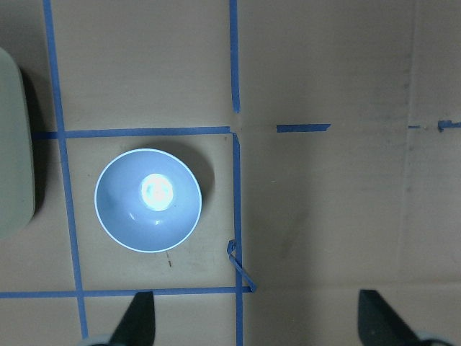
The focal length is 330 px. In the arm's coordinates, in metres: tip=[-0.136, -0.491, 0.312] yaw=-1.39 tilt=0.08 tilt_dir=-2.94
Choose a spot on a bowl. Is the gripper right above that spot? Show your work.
Bowl: at (148, 194)
Spot straight below the gripper: (240, 174)
Gap right in the image ≈ -0.132 m
Gap up in the image ≈ -0.028 m
Image right, in the arm's axes = (cos(yaw), sin(yaw)) = (cos(-1.39), sin(-1.39)) = (0.180, -0.984)
Image up, in the arm's axes = (-sin(yaw), cos(yaw)) = (0.984, 0.180)
Move = gap right × image right + gap up × image up = -0.132 × (0.180, -0.984) + (-0.028) × (0.984, 0.180) = (-0.051, 0.125) m
New position = tip + move = (-0.136, -0.491) + (-0.051, 0.125) = (-0.187, -0.366) m
Length of the move = √((-0.051)² + 0.125²) = 0.135 m
Lined up (within 0.02 m)? 0.135 ≥ 0.02, so no
